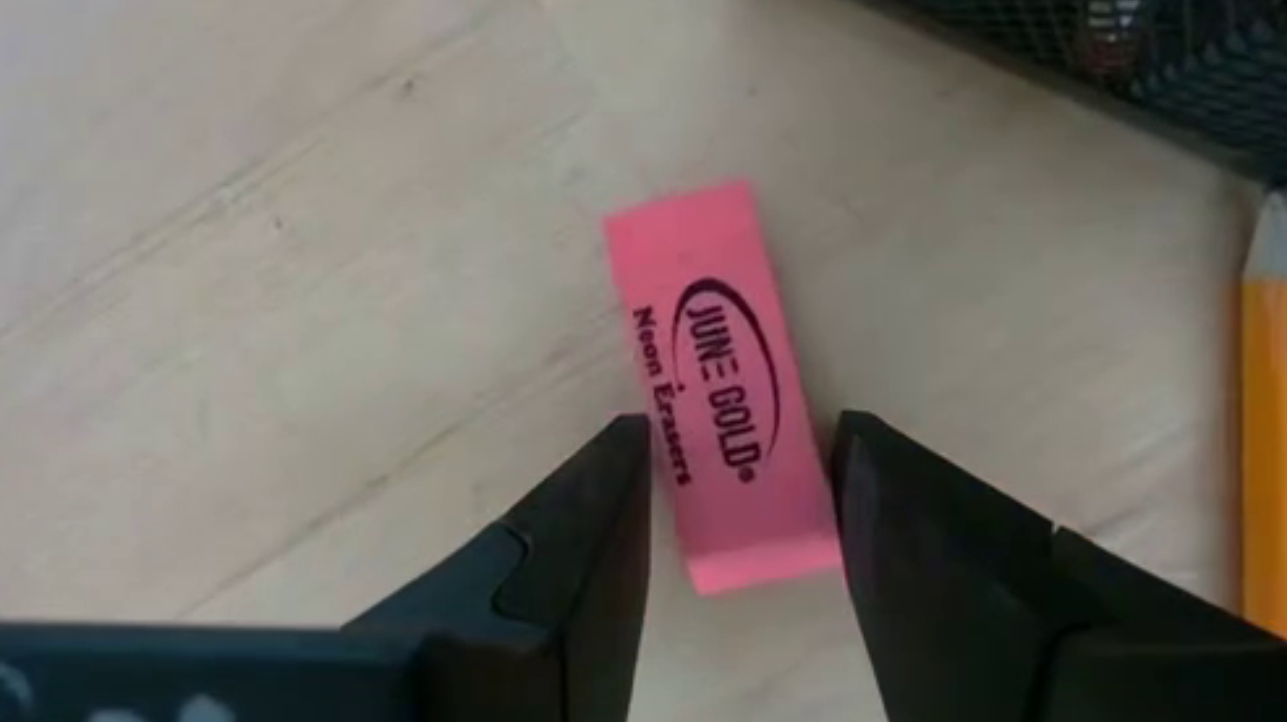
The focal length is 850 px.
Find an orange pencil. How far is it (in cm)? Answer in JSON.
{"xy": [1277, 440], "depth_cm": 10.5}
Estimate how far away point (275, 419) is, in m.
0.119
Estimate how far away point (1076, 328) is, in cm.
11.0
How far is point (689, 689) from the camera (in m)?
0.116
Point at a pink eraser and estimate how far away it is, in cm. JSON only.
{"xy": [697, 349], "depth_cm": 10.5}
